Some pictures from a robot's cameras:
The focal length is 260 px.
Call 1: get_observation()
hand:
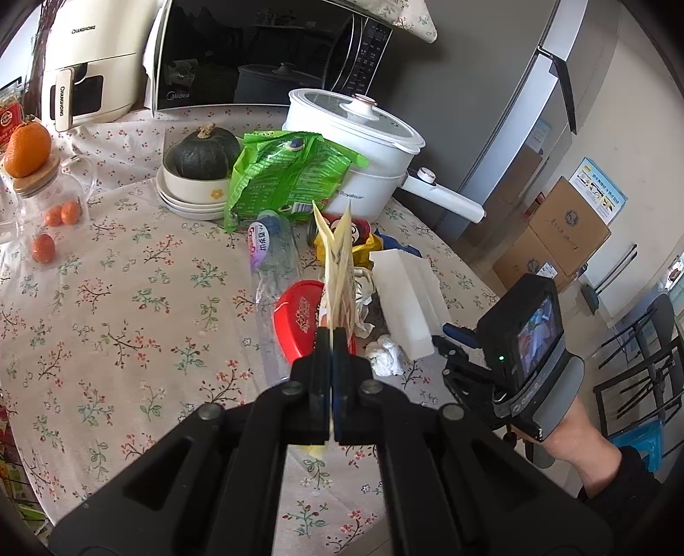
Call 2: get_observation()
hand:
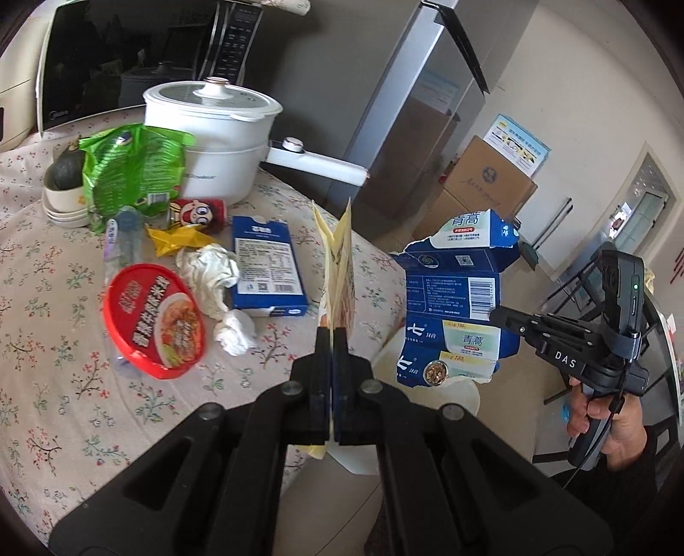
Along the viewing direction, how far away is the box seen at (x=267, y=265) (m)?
0.330
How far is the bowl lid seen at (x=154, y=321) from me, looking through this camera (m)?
0.198
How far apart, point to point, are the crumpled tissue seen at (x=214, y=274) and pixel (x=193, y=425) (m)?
0.230
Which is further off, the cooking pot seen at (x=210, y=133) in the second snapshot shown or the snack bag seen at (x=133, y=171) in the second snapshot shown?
cooking pot
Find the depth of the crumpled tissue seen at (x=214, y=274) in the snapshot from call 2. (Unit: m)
0.267
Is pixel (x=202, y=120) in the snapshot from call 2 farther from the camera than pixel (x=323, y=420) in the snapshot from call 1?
yes
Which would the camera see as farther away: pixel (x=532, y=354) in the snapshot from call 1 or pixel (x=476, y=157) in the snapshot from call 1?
pixel (x=476, y=157) in the snapshot from call 1
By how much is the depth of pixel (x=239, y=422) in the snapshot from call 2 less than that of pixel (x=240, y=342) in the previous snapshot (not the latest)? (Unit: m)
0.192
